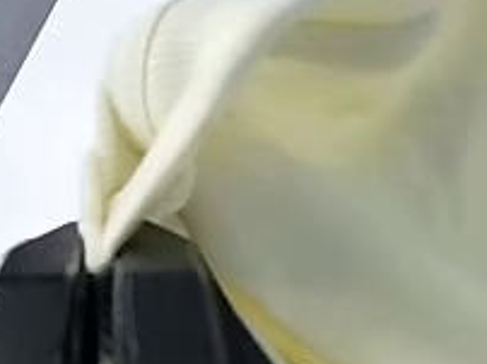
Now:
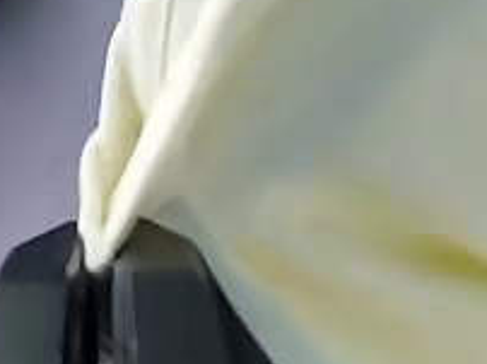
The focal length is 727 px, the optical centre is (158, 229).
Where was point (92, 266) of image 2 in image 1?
on the gripper
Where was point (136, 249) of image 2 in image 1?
on the gripper
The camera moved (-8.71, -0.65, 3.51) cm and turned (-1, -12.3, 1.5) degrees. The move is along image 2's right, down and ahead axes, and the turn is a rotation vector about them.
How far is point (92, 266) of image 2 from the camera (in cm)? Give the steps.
Match in image 1: it moves with the camera, so can't triangulate
Depth by eye ≈ 8.0 cm
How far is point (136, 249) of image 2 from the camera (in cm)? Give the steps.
Match in image 1: it moves with the camera, so can't triangulate
Depth by eye ≈ 7.9 cm
